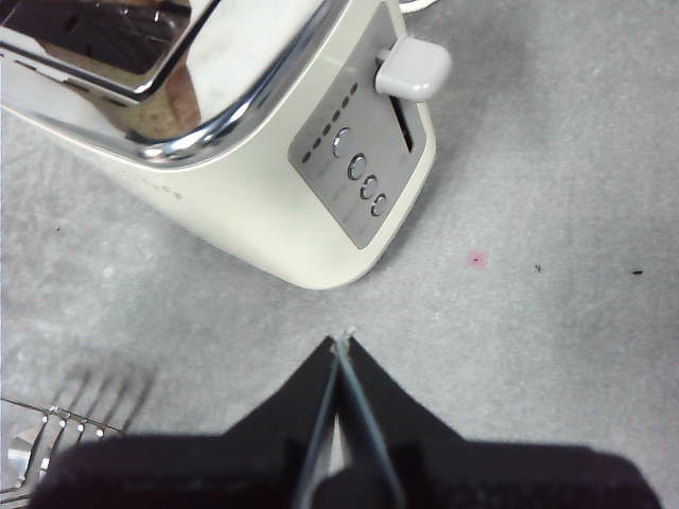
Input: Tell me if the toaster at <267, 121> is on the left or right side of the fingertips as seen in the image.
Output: Left
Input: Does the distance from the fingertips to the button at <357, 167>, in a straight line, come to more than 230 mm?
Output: Nope
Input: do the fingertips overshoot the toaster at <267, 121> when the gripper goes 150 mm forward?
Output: Yep
